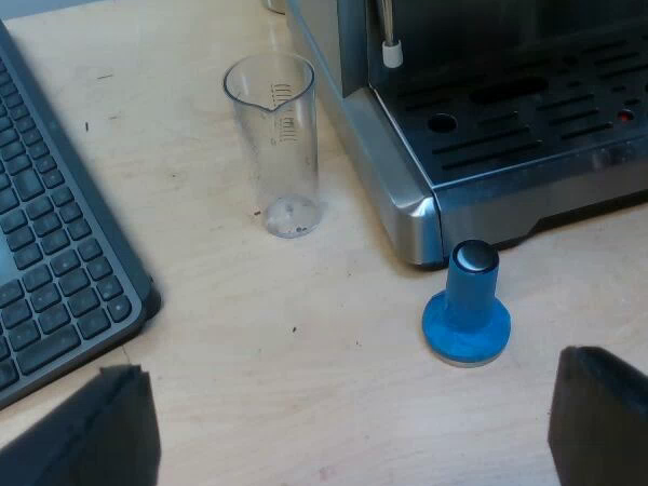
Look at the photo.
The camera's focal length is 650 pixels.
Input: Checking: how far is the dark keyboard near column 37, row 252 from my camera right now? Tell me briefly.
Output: About 43.5 centimeters.
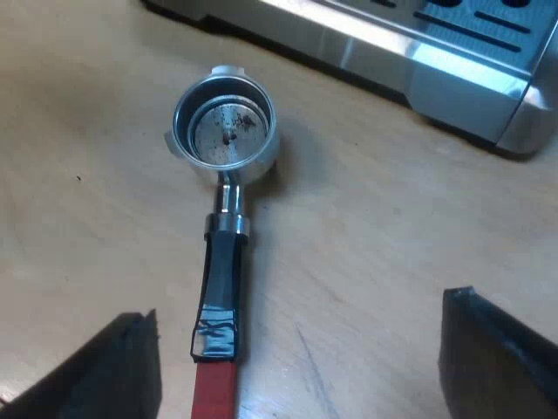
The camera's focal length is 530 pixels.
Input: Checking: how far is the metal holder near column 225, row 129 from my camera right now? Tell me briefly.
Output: About 31.7 centimeters.
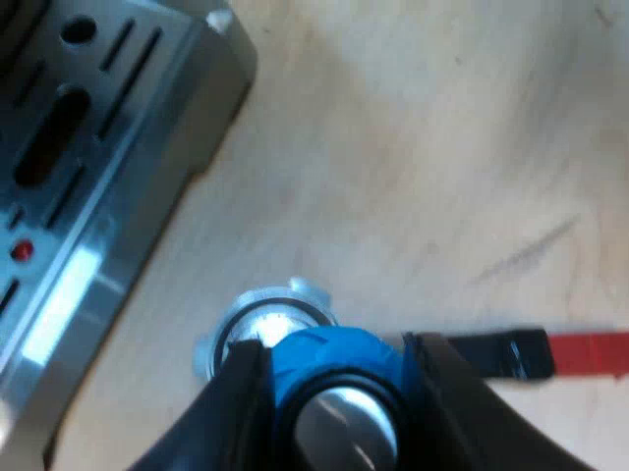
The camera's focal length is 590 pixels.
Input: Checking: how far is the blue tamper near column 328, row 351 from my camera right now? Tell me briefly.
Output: About 14.9 centimeters.
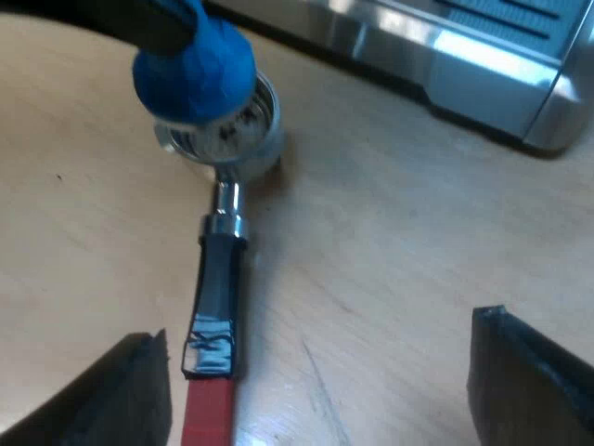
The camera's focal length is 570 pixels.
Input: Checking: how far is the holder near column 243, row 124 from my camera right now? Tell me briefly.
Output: About 30.4 centimeters.
